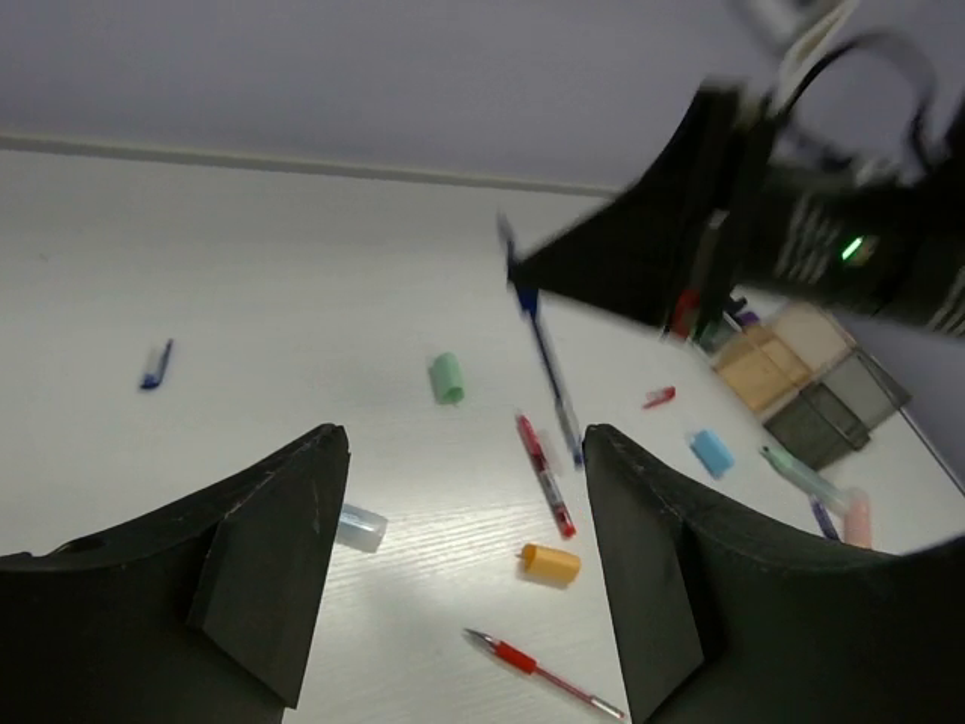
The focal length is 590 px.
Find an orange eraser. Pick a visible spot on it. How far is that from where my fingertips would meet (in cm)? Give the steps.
Where the fingertips would meet: at (463, 435), depth ~ 14.9 cm
Orange eraser: at (552, 563), depth ~ 44.4 cm
Forward = object depth - fingertip depth = 44.4 - 14.9 = 29.5 cm
Right of the fingertips ~ 5.5 cm
Down from the fingertips ~ 12.9 cm
Total distance = sqrt(forward**2 + right**2 + down**2) = sqrt(29.5**2 + 5.5**2 + 12.9**2) = 32.7 cm
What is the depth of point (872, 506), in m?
0.627
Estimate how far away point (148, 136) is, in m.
0.599
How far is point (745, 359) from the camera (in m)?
0.642
